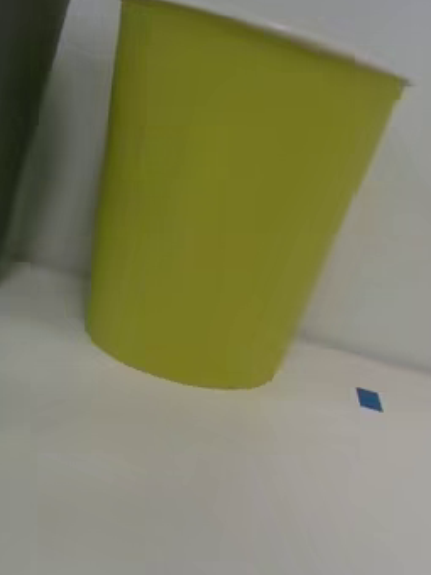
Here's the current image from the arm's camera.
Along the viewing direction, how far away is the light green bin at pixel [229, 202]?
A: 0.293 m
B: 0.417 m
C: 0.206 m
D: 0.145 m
B
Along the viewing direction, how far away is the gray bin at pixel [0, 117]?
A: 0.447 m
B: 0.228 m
A
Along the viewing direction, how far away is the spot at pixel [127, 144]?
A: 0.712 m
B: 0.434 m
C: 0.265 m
B
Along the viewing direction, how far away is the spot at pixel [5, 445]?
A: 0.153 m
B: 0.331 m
B
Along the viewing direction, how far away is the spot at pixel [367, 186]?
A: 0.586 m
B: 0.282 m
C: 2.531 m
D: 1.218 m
A
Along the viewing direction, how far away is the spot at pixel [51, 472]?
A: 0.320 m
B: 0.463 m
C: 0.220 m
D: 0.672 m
A
